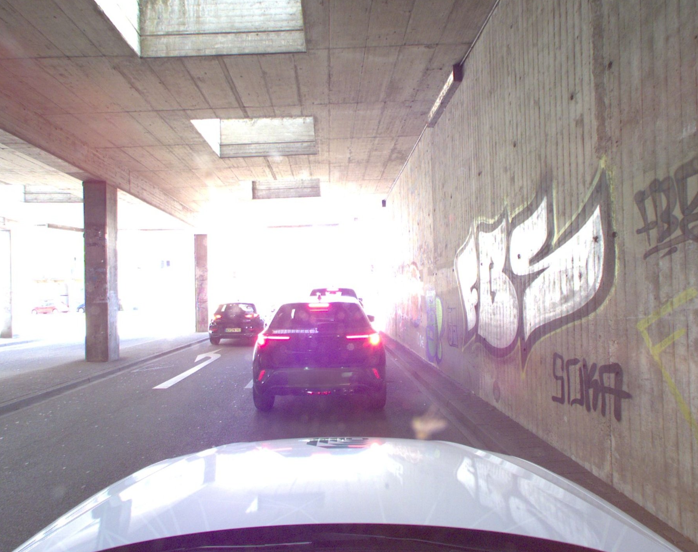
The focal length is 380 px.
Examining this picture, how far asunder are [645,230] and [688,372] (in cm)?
90

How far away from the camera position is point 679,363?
2.30 metres

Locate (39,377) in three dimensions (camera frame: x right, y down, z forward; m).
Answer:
(-5.62, 1.81, 6.51)

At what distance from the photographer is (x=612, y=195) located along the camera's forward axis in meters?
2.86

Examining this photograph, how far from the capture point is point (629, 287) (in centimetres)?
269

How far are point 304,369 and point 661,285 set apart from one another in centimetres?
347

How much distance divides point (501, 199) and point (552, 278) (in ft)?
4.57

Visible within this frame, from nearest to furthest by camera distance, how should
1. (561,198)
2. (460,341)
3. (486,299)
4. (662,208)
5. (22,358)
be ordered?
1. (662,208)
2. (561,198)
3. (486,299)
4. (460,341)
5. (22,358)

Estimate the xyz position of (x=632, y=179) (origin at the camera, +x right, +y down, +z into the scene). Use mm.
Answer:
(1903, -636, 2675)

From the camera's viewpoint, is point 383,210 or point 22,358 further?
point 383,210

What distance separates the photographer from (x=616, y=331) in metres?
2.79

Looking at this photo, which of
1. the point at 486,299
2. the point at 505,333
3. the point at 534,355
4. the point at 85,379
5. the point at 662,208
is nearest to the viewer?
the point at 662,208

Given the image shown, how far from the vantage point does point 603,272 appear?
294 cm

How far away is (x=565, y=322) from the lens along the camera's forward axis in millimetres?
3381

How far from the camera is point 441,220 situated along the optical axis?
6985 mm

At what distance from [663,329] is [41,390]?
25.0 ft

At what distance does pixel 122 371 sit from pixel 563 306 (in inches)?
310

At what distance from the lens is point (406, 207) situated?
33.1 ft

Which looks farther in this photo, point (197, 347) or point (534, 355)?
point (197, 347)

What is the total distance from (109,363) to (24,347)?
25.0ft

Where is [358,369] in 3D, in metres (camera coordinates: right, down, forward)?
(0.10, 1.19, 4.80)

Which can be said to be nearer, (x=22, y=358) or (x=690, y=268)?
(x=690, y=268)

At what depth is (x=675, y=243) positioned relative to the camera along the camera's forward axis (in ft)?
7.73
